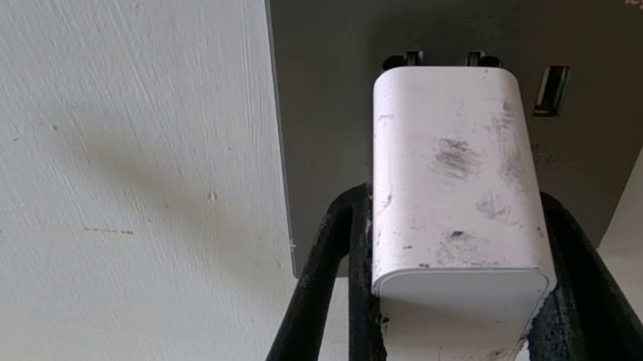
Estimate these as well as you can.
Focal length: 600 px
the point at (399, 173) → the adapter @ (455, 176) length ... 10 mm.
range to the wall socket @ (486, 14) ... 118 mm.
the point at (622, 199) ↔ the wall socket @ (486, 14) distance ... 74 mm.
